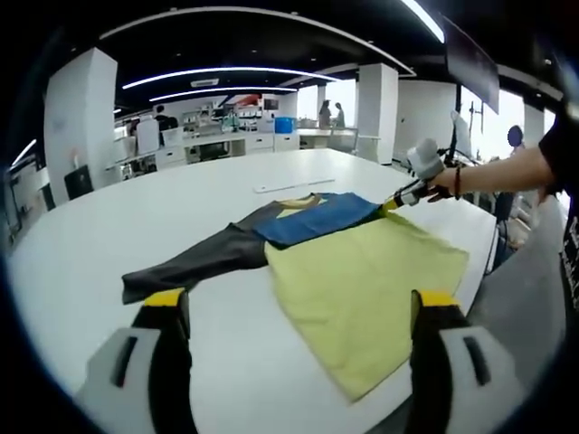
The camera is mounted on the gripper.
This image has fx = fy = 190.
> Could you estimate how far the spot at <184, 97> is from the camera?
4.72 metres
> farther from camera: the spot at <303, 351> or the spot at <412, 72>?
the spot at <412, 72>
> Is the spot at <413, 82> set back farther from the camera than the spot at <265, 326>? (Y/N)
Y
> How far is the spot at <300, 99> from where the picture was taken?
6.31 metres
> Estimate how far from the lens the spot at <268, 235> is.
0.36 metres
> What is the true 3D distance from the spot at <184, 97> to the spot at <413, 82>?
7.16 metres
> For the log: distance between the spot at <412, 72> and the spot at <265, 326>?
5.87 metres
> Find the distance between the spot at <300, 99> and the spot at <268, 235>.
7.37 metres
